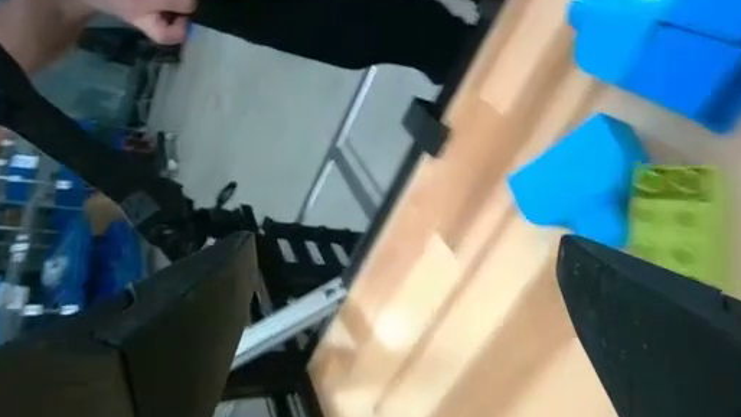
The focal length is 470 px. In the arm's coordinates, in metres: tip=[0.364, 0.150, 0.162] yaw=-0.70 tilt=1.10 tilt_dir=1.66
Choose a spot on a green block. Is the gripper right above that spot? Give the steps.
Green block: at (676, 240)
Going straight down, the gripper lands at: (710, 288)
Offset right in the image ≈ -0.001 m
Offset up in the image ≈ 0.020 m
Image right, in the arm's axes = (cos(yaw), sin(yaw)) = (cos(-0.70), sin(-0.70)) = (0.765, -0.644)
Image up, in the arm's axes = (-sin(yaw), cos(yaw)) = (0.644, 0.765)
Move = offset right × image right + offset up × image up = -0.001 × (0.765, -0.644) + 0.020 × (0.644, 0.765) = (0.012, 0.016) m
Target = tip + move = (0.364, 0.150) + (0.012, 0.016) = (0.376, 0.166) m
Distance to move = √(0.012² + 0.016²) = 0.02000 m
Lined up (within 0.02 m)? 0.02000 ≥ 0.02, so no
